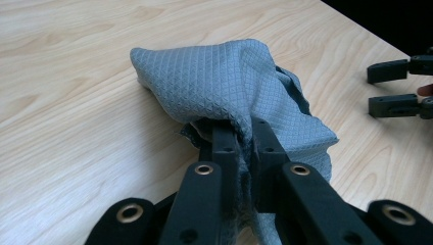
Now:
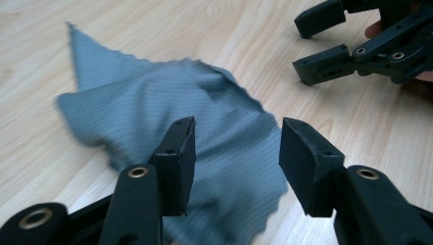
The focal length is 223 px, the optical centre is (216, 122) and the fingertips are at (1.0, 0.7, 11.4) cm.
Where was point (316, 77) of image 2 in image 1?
[385, 112]
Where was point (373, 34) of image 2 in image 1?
[425, 93]
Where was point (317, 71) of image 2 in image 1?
[388, 109]
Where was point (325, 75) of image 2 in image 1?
[394, 112]
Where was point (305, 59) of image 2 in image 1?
[381, 98]
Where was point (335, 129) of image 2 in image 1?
[394, 152]
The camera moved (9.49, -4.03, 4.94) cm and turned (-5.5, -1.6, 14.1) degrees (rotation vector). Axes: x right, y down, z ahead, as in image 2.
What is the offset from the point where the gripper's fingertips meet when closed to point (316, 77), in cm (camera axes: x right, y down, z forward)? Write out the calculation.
In image 1: (385, 112)
Lens distortion: small
With the camera's turn undone = (385, 112) rotated by (5.5, 1.6, -14.1) degrees = (388, 47)
Parallax in x = 388 − 316 = 72 px
Pixels from centre = 388 − 216 = 172 px
Depth = (focal length × move right − pixels from centre × move ahead) ÷ parallax = (223 × 9.49 − 172 × 4.94) ÷ 72 = (2116.27 − 849.68) ÷ 72 = 1266.59 ÷ 72 = 17.6 cm
Right of the camera = (x − centre x) × depth ÷ focal length = (316 − 216) × 17.6 ÷ 223 = 7.9 cm
Down from the camera = (y − centre y) × depth ÷ focal length = (77 − 122) × 17.6 ÷ 223 = -3.6 cm
From the fingertips = (right, down, depth) − fingertips = (7.9, -3.6, 17.6) − (1.0, 0.7, 11.4) = (6.9, -4.3, 6.2) cm
Between the fingers? no
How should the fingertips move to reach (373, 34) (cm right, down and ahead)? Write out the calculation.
In image 1: (425, 93)
Lens distortion: small
With the camera's turn undone = (425, 93) rotated by (5.5, 1.6, -14.1) degrees = (426, 16)
Parallax in x = 426 − 373 = 53 px
Pixels from centre = 426 − 216 = 210 px
Depth = (focal length × move right − pixels from centre × move ahead) ÷ parallax = (223 × 9.49 − 210 × 4.94) ÷ 53 = (2116.27 − 1037.4) ÷ 53 = 1078.87 ÷ 53 = 20.4 cm
Right of the camera ≈ 14.5 cm
Down from the camera ≈ -8.2 cm
From the fingertips = (right, down, depth) − fingertips = (14.5, -8.2, 20.4) − (1.0, 0.7, 11.4) = (13.5, -8.9, 9.0) cm
Between the fingers? no
